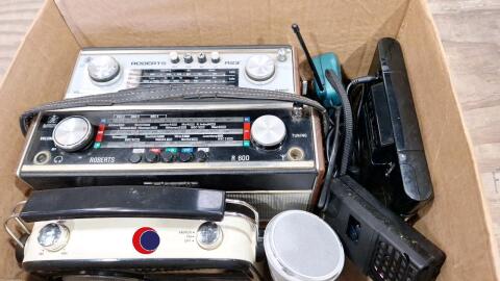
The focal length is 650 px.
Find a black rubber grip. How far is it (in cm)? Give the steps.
Pixel: (124, 204)
Opposite edges: (24, 206), (224, 202)
Apparent size = √((224 − 24)² + (206 − 202)²) = 200 px
True size ≈ 18.5 cm
Distance = focal length × true size / apparent size = 650 × 18.5 / 200 = 60.1 cm
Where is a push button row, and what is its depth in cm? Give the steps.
Pixel: (169, 156)
Opposite edges: (128, 158), (207, 155)
Apparent size = √((207 − 128)² + (158 − 155)²) = 79 px
True size ≈ 7.9 cm
Distance = focal length × true size / apparent size = 650 × 7.9 / 79 = 65.0 cm
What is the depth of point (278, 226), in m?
0.621
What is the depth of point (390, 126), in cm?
67.7
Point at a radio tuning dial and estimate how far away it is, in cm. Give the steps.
Pixel: (73, 133)
Opposite edges: (53, 141), (92, 127)
Apparent size = √((92 − 53)² + (141 − 127)²) = 41 px
True size ≈ 4.1 cm
Distance = focal length × true size / apparent size = 650 × 4.1 / 41 = 65.0 cm
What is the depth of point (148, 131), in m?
0.670
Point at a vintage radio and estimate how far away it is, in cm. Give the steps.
Pixel: (182, 150)
Opposite edges: (26, 146), (322, 154)
Apparent size = √((322 − 26)² + (154 − 146)²) = 296 px
True size ≈ 30.0 cm
Distance = focal length × true size / apparent size = 650 × 30.0 / 296 = 65.9 cm
